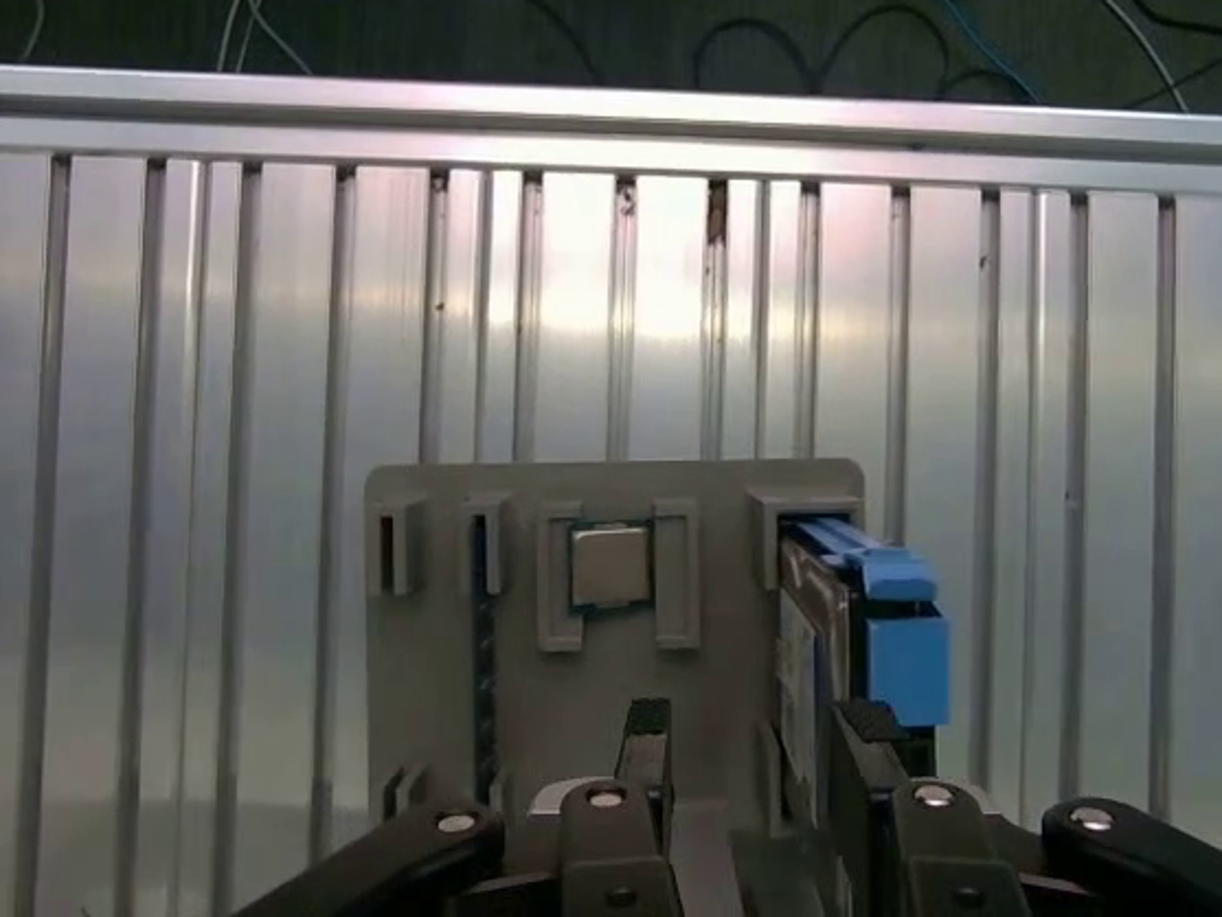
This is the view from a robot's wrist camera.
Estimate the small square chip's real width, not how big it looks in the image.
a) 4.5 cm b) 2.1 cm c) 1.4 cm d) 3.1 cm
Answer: d
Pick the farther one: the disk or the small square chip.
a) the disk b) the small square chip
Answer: b
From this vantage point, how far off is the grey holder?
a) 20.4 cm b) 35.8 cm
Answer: b
